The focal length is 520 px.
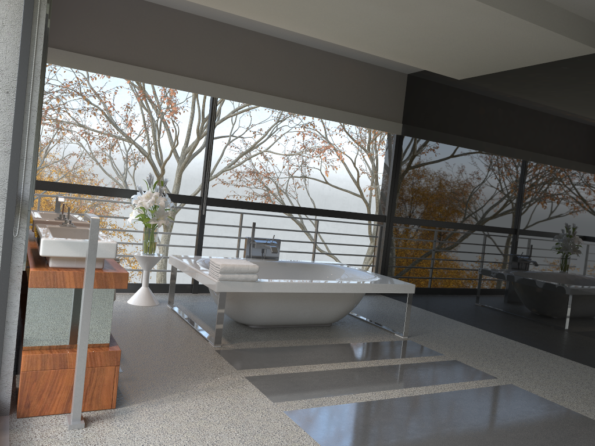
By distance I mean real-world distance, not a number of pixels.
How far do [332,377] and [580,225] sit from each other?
280 cm

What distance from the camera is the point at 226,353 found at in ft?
12.3

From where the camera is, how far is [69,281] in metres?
2.49

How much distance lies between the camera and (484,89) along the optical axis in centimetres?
574

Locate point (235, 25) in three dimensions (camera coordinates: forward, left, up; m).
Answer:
(5.69, 0.69, 2.12)

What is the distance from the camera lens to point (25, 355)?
242cm

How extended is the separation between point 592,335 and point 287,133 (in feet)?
16.2

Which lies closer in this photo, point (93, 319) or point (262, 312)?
point (93, 319)

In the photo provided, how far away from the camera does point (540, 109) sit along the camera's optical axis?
16.8 feet

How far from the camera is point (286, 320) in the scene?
15.0 feet

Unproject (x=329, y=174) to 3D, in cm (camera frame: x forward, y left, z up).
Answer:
(832, -51, 70)

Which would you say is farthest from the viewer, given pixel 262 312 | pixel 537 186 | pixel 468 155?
pixel 468 155

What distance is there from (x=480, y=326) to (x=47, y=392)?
174 inches

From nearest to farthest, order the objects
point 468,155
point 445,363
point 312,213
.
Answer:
point 445,363
point 468,155
point 312,213

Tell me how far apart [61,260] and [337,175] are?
6.24 metres

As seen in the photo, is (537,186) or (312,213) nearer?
(537,186)

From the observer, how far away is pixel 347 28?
187 inches

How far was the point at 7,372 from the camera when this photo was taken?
2.43 metres

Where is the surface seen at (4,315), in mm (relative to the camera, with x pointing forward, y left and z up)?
(1286, 732, -244)

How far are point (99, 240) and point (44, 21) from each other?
1.06 meters

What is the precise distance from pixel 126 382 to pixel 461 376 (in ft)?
7.78

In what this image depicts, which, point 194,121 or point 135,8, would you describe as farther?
point 194,121

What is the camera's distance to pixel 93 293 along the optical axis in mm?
2606
